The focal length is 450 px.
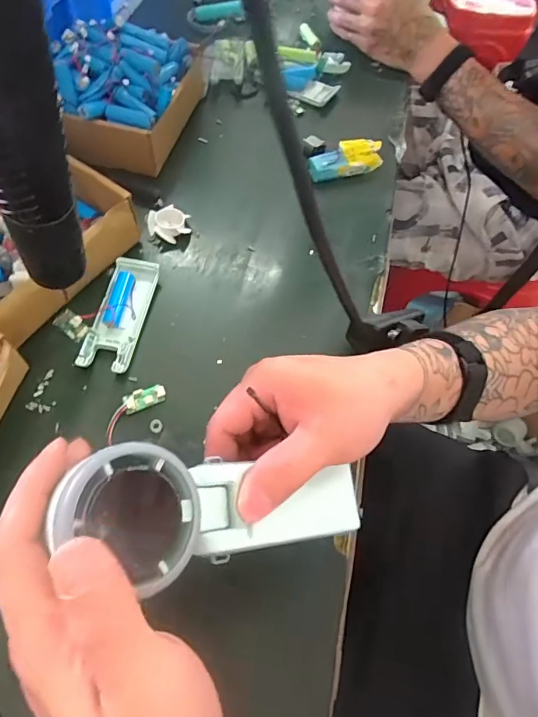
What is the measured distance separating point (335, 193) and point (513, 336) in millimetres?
222

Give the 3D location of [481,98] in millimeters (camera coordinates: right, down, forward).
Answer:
(275, -338, 566)

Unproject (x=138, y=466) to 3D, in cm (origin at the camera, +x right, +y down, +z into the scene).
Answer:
(-5.5, 4.4, 19.0)

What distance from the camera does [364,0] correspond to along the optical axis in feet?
1.87

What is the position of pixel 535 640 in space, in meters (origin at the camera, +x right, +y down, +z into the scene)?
(0.181, 0.191, 0.333)

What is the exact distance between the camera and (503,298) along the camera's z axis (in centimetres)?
83.9

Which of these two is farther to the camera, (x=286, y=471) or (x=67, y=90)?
(x=67, y=90)

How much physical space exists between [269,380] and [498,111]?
53.7 centimetres

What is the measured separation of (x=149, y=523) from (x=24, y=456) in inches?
7.33

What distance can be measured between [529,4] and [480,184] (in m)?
1.41

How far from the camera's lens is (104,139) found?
0.43 metres

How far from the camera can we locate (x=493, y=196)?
0.71 m

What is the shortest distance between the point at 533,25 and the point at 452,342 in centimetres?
199.3

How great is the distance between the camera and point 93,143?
0.44 metres

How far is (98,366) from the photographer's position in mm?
363

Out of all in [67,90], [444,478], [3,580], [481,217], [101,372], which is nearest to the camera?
[3,580]

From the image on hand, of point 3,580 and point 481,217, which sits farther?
point 481,217

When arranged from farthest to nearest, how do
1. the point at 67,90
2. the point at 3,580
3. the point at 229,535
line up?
the point at 67,90
the point at 229,535
the point at 3,580

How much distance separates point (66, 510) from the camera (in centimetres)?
17.3

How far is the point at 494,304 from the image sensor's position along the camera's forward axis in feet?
2.81

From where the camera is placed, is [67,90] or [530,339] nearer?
[530,339]

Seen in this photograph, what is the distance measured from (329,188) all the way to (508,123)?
0.934ft

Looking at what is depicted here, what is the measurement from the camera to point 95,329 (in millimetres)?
366
